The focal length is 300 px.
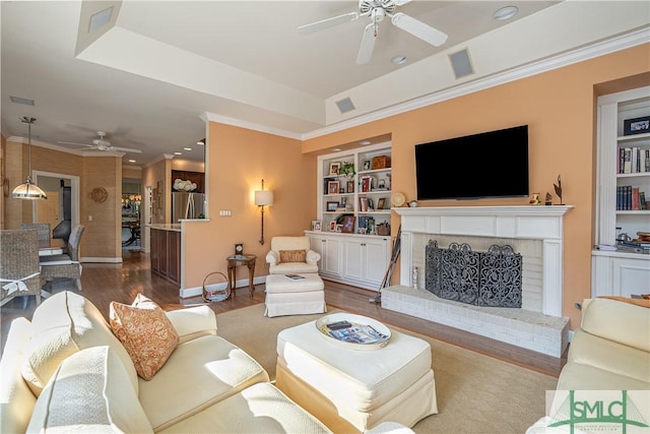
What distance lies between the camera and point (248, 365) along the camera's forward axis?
5.27 feet

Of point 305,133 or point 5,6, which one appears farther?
point 305,133

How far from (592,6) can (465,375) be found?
3.34m

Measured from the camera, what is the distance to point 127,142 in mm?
6738

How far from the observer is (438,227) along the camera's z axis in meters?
3.77

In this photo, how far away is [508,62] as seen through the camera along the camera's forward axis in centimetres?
318

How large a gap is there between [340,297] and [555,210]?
2875mm

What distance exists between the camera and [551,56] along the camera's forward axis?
298 centimetres

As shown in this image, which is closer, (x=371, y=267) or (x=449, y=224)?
(x=449, y=224)

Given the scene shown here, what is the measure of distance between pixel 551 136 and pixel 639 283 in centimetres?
155

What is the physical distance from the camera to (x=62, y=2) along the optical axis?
225cm

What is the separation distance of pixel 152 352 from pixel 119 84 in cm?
341

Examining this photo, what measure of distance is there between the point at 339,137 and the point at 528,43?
2.89m

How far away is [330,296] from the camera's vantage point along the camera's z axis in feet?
15.0

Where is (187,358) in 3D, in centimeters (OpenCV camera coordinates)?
(-77, 79, 166)

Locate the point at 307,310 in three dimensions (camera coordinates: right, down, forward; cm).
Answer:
(-22, 114, 363)

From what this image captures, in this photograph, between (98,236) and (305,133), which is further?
(98,236)

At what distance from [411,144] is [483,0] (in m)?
1.79

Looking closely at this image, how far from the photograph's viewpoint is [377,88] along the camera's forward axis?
4289 millimetres

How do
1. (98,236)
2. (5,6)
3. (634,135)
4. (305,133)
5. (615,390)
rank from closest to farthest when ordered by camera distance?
(615,390) < (5,6) < (634,135) < (305,133) < (98,236)

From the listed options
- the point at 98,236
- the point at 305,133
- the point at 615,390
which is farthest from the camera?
the point at 98,236

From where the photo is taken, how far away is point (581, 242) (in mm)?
2873

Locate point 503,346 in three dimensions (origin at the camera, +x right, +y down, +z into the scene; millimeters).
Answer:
(1708, 1236, 2842)
